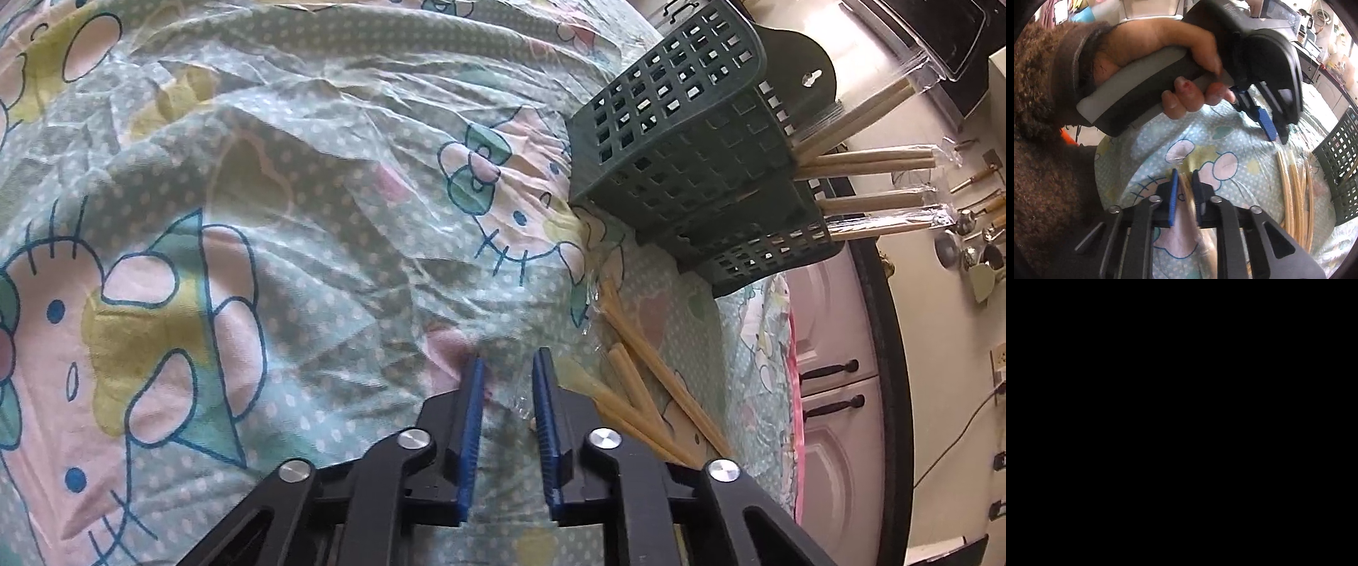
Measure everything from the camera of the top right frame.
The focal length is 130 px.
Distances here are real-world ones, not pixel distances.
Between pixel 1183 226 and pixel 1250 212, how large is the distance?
0.066 m

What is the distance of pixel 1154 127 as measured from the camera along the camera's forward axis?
0.590 feet

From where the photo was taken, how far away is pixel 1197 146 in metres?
0.159

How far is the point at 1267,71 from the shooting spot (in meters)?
0.069

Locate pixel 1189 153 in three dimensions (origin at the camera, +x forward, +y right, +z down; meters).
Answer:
(0.153, 0.006, 0.015)

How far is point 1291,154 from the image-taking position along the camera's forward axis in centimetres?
14.5

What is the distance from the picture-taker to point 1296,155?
143 millimetres

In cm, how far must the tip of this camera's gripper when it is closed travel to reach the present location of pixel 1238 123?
10.6

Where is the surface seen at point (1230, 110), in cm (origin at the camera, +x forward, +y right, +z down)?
(19.3, 7.1, -4.9)

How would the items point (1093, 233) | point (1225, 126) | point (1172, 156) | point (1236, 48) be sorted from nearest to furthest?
1. point (1093, 233)
2. point (1236, 48)
3. point (1172, 156)
4. point (1225, 126)

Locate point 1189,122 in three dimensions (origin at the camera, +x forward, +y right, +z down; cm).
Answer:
(18.3, 0.6, -2.6)

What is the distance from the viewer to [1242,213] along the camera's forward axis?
69 mm

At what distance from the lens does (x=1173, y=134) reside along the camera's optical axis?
0.563 ft

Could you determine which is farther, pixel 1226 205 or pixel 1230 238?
pixel 1226 205

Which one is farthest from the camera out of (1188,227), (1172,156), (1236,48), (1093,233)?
(1172,156)

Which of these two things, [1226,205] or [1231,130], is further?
[1231,130]

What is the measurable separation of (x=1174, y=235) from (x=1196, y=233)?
2.0cm

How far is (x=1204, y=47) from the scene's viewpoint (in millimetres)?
63

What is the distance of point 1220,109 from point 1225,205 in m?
0.155

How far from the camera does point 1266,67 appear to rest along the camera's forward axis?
0.067 m

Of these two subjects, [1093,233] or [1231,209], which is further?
[1231,209]

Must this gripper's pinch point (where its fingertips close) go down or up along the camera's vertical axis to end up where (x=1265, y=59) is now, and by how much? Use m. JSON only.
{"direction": "up", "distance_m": 0.090}

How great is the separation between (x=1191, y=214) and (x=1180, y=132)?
0.342 ft

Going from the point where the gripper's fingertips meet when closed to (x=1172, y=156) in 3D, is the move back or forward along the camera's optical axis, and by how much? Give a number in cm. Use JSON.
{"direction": "forward", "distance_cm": 2.2}

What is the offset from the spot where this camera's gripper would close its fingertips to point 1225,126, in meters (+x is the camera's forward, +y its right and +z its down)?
(0.045, 0.054, -0.056)

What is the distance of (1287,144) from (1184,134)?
157mm
